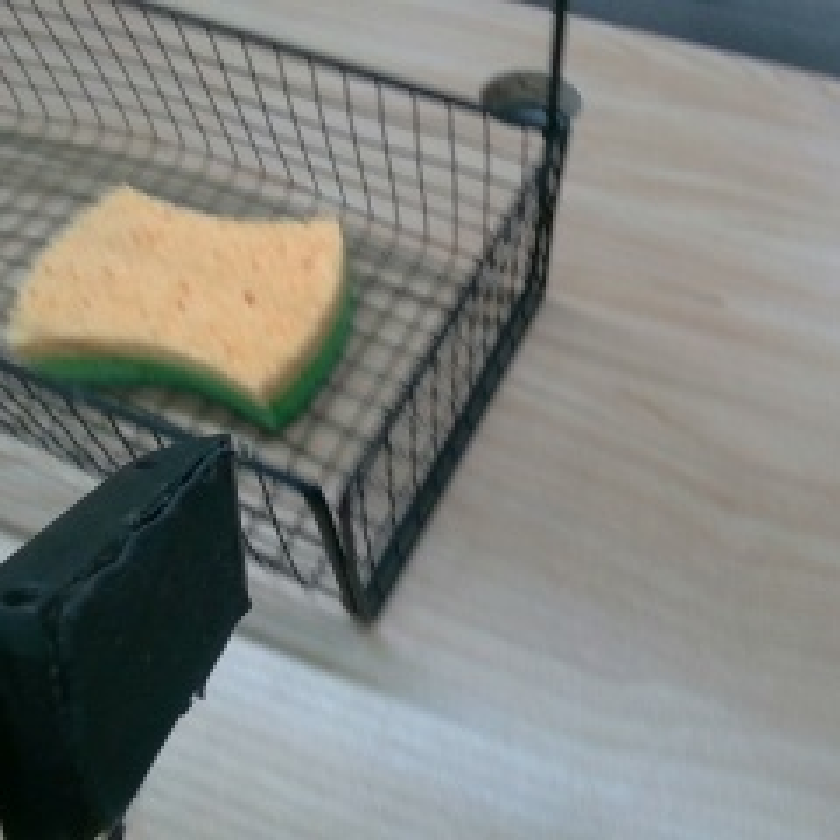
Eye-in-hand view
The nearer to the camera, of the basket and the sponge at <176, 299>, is the sponge.
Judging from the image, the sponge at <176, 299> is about 4.1 inches long.
